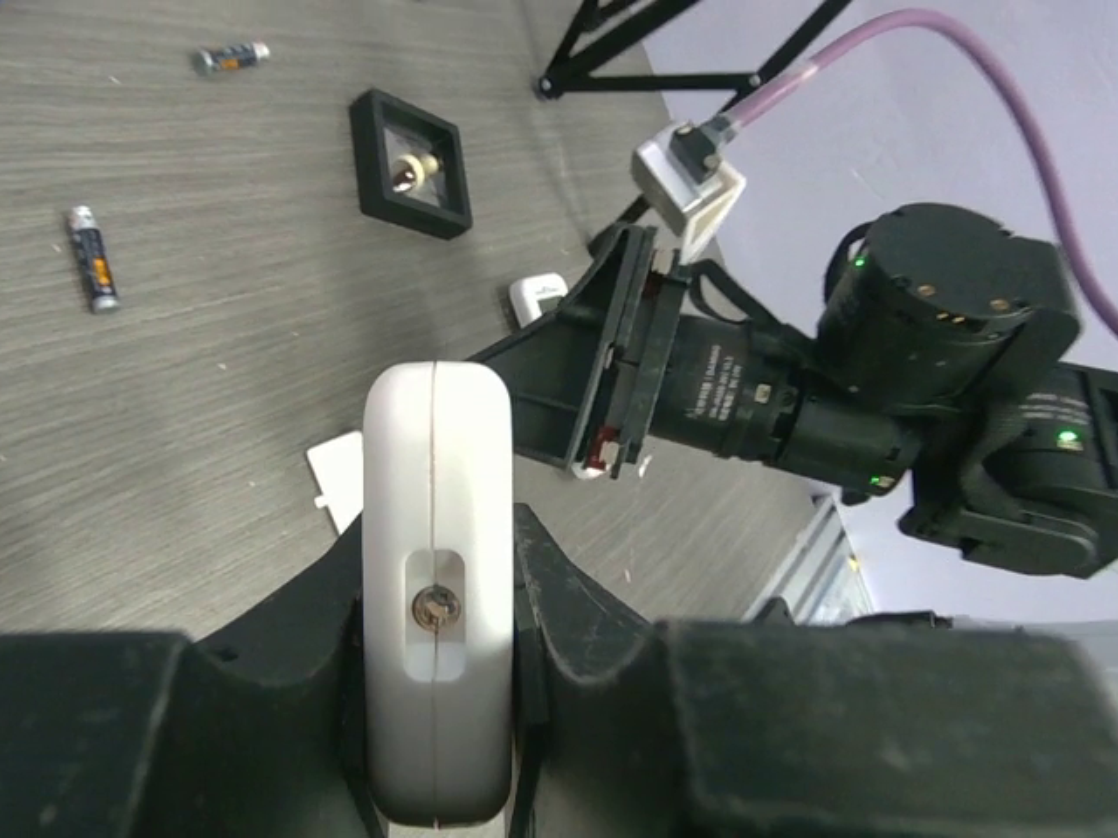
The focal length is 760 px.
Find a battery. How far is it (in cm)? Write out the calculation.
Pixel: (86, 234)
Endpoints: (78, 206), (105, 310)
Apparent size = sqrt((105 - 78)**2 + (310 - 206)**2) = 107 px
True size ~ 4.3 cm
Depth = focal length * true size / apparent size = 760 * 4.3 / 107 = 30.5 cm
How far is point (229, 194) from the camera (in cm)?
35.5
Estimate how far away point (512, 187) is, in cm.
52.2
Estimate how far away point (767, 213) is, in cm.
74.0
